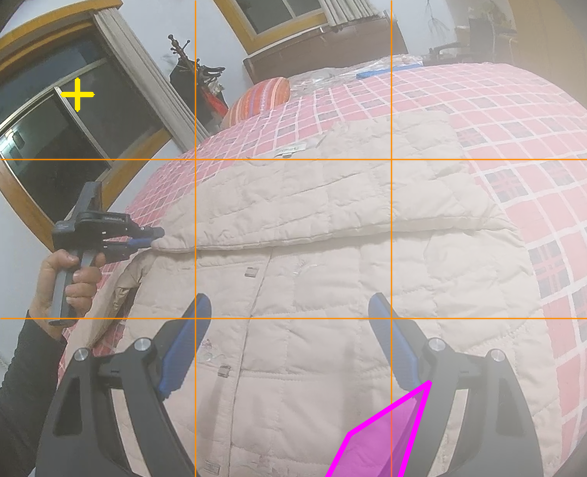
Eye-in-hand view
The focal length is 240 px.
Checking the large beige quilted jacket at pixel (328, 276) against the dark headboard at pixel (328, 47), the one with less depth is the large beige quilted jacket.
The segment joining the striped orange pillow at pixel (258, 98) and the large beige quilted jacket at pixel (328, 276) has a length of 1.514 m.
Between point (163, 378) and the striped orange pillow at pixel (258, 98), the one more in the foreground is point (163, 378).
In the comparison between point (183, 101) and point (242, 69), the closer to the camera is point (183, 101).
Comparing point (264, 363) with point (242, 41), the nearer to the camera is point (264, 363).
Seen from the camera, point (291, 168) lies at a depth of 0.306 m.
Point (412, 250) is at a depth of 0.168 m.
